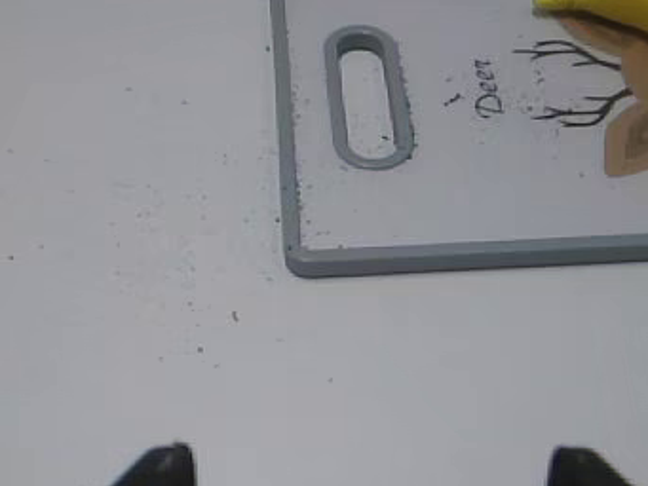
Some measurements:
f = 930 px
Of the point at <346, 458> and the board @ <291, 128>, which one is farther from the camera?
1: the point at <346, 458> 2: the board @ <291, 128>
Answer:
2
Check which of the point at <460, 416> and the point at <553, 186> is farther from the camera.
1: the point at <460, 416> 2: the point at <553, 186>
Answer:
2
Tell me the distance from the camera to the point at <206, 192>.
1: 17.9 in 2: 32.7 in
Answer:
1
How far are the point at <553, 186> and the board @ <291, 128> from each other?
1: 2.4 in 2: 5.3 in 3: 25.1 in 4: 11.5 in
Answer:
2
What's the spatial distance between the point at <460, 416> and the point at <208, 249>?
1: 5.6 in 2: 2.8 in
Answer:
1
Are the camera and the point at <208, 249> more than 30 in apart?
1: Yes 2: No
Answer:
2
Range to the point at <536, 213>?
1: 51.7 in 2: 17.1 in 3: 9.8 in 4: 29.7 in
Answer:
2
